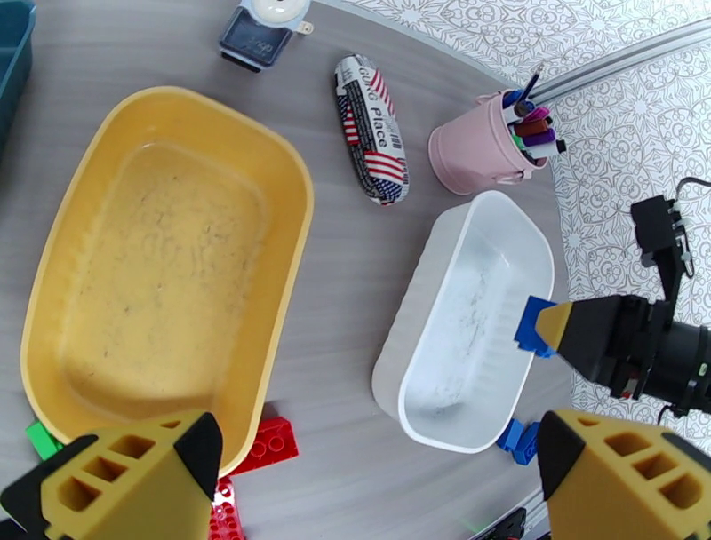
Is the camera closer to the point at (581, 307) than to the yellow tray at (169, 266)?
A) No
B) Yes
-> B) Yes
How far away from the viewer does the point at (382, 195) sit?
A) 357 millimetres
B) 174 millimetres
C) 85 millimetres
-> A) 357 millimetres
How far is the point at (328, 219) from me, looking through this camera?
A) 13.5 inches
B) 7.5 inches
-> A) 13.5 inches
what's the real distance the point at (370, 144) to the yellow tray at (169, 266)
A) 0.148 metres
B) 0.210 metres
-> B) 0.210 metres
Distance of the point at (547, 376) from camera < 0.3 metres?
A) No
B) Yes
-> A) No
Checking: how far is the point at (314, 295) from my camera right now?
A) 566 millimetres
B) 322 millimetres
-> B) 322 millimetres
